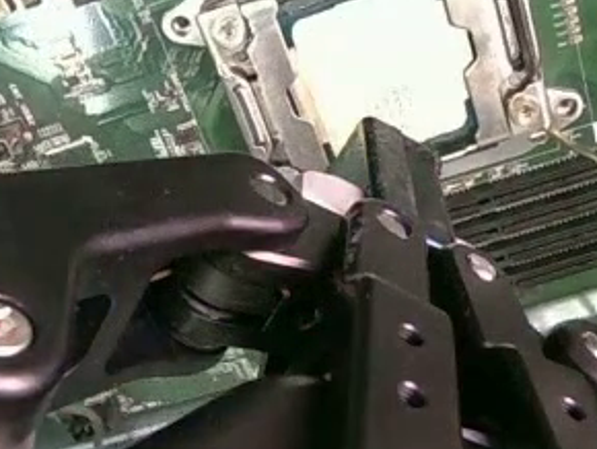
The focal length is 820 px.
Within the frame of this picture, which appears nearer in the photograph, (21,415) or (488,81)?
(21,415)

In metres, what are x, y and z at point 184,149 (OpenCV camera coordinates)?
(-0.033, -0.022, 0.239)

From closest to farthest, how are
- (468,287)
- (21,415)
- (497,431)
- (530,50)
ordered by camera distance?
(21,415) < (497,431) < (468,287) < (530,50)

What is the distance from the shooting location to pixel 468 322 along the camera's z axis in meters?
0.111

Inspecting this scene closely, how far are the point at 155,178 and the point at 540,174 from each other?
16.3cm

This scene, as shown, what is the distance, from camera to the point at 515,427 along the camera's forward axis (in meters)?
0.093

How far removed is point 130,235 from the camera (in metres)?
0.091

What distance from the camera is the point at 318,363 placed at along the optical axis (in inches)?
3.80

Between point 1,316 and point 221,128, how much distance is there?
16.8 cm

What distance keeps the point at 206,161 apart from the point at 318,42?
113 mm

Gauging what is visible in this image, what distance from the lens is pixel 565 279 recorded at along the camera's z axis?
0.257 meters

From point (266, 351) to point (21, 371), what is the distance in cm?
4.9

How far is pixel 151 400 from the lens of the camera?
0.928 feet

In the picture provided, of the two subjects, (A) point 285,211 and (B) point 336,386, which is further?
(A) point 285,211

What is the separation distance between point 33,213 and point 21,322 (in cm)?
1.7

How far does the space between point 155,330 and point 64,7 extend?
140 millimetres

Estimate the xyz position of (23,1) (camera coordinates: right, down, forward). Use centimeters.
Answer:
(-7.3, -6.0, 21.9)

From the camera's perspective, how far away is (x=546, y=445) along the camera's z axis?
86mm

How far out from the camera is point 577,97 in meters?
0.229

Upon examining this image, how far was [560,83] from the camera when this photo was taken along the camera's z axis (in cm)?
22.8

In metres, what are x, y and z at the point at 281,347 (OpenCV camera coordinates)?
(-0.002, 0.017, 0.113)

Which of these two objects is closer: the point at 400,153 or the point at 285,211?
the point at 285,211

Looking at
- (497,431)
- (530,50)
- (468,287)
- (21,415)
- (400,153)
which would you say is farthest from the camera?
(530,50)
